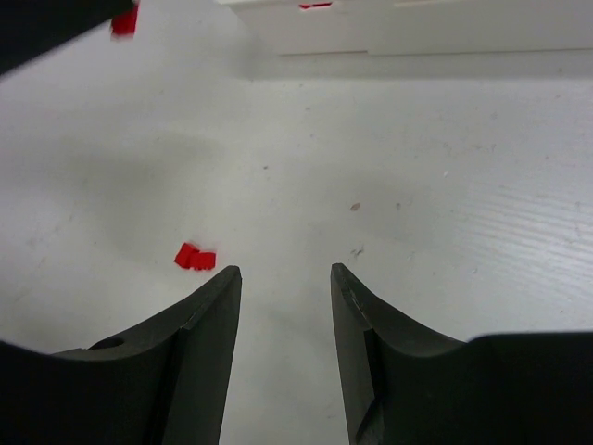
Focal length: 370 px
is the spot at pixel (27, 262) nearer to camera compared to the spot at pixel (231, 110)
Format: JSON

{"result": false}

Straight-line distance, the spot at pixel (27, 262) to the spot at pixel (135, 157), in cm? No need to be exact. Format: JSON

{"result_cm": 15}

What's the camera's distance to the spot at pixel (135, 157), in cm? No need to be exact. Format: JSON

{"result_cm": 30}

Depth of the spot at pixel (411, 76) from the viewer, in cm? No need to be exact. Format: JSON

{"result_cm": 22}

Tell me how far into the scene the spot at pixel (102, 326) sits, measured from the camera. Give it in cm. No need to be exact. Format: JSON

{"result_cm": 28}

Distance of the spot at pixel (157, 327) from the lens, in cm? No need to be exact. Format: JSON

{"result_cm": 9}

